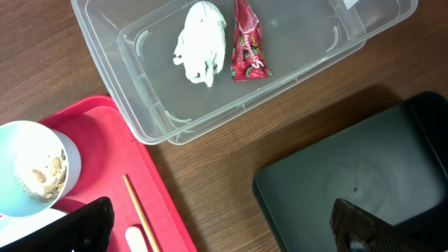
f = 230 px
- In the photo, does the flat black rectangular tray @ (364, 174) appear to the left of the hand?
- No.
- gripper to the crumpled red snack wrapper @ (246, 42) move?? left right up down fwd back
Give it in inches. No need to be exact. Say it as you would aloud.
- Right: one inch, then up: two inches, then forward: ten inches.
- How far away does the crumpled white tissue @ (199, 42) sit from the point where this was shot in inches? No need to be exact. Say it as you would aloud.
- Twelve inches.
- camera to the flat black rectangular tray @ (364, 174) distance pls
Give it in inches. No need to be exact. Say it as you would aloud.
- Twelve inches.
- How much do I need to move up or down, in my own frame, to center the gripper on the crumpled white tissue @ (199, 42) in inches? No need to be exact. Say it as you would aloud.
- Up: two inches.
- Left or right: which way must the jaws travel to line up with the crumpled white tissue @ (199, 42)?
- Left.
